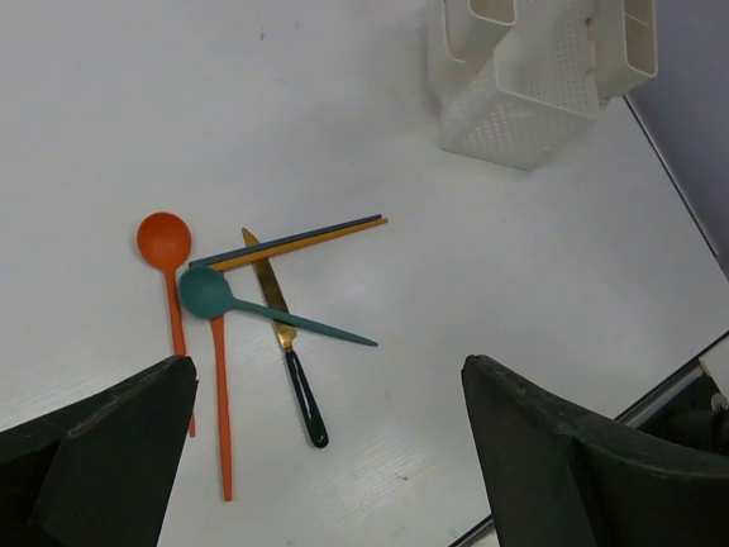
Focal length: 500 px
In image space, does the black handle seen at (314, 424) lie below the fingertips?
Yes.

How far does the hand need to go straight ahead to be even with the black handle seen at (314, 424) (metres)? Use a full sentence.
The axial distance from the jaws to the black handle seen at (314, 424) is 0.101 m.

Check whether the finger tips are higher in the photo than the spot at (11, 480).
Yes.

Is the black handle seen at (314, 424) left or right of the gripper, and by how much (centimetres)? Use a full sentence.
To be in line with the black handle seen at (314, 424), the fingertips should slide 2.1 cm left.

